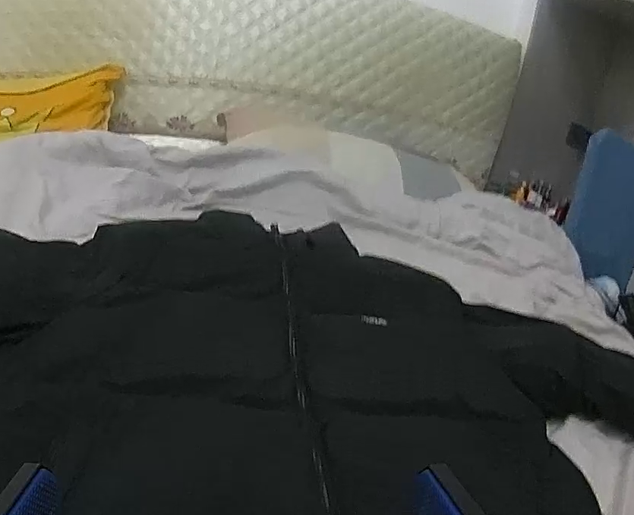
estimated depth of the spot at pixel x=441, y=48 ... 1.27 m
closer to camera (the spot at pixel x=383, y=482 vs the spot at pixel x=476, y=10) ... The spot at pixel x=383, y=482
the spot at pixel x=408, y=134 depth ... 1.37 m
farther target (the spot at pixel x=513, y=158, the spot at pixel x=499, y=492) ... The spot at pixel x=513, y=158
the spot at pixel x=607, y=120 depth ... 1.43 m
